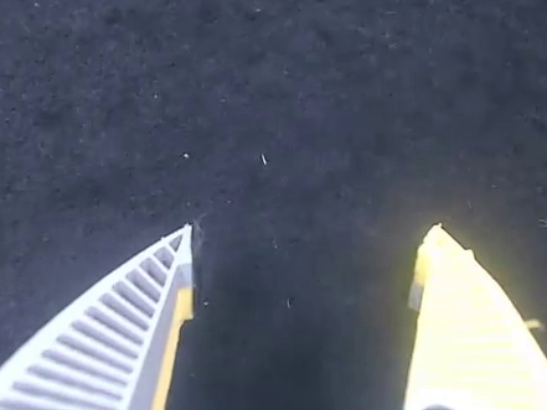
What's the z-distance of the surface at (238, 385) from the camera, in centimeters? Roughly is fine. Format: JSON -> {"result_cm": 15}
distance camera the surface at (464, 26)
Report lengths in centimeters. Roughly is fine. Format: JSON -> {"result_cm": 17}
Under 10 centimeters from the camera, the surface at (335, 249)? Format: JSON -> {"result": false}
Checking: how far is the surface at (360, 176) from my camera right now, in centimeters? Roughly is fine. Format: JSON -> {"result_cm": 16}
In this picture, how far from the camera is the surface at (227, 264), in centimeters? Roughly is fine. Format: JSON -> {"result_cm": 15}
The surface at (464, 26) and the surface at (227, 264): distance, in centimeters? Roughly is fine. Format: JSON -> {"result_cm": 10}
